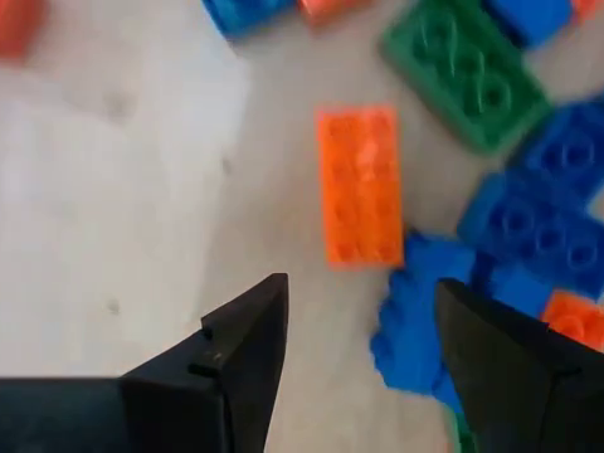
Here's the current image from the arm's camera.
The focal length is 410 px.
**Question:** I need to know: is the orange two-by-four block seen at [359, 185] over 0.3m from the camera? Yes or no?
**Answer:** no

**Question:** I need to know: is the spot at pixel [175, 103] over 0.35m from the camera? Yes or no?
**Answer:** no

**Question:** I need to know: is the spot at pixel [77, 34] over 0.28m from the camera? Yes or no?
**Answer:** no

**Question:** I need to know: is the spot at pixel [34, 185] over 0.28m from the camera? Yes or no?
**Answer:** no

**Question:** I need to know: is the spot at pixel [379, 410] over 0.3m from the camera? Yes or no?
**Answer:** no

